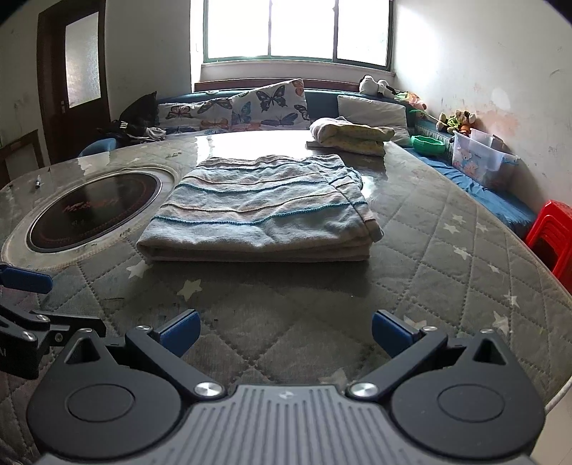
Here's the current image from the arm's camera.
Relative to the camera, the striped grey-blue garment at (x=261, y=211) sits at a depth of 24.6 cm.
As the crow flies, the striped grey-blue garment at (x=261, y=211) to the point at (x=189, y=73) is 218.6 cm.
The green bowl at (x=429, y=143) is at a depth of 158.3 cm.
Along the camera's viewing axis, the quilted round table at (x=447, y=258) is 23.1 cm out.
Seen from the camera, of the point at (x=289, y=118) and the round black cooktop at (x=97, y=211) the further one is the point at (x=289, y=118).
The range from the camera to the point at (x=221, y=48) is 220.6 cm.
